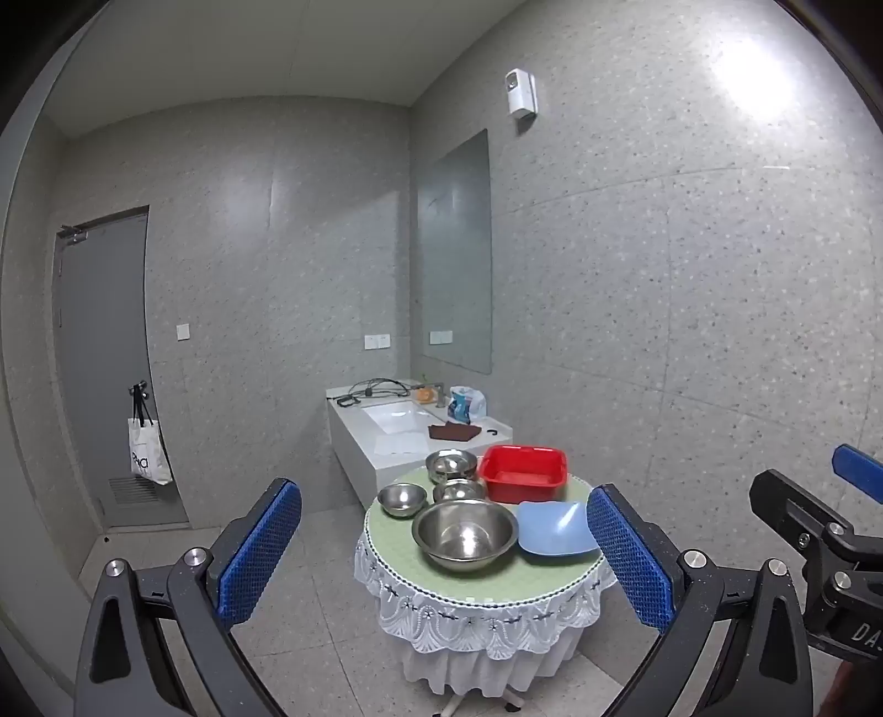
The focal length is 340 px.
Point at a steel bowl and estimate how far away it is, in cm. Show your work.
Pixel: (446, 464)
Edge pixels: (426, 468), (477, 460)
Size in the image = sqrt((477 - 426)^2 + (468 - 460)^2) = 52 px
Physical size ≈ 14.6 cm
Depth = focal length * physical size / size in the image = 340 * 14.6 / 52 = 95.5 cm
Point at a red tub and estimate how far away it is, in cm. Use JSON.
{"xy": [522, 466], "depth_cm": 99.1}
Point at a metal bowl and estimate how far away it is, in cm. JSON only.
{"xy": [464, 536], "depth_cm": 69.6}
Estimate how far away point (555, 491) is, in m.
0.797
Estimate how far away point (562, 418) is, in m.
1.212
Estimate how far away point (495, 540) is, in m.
0.671
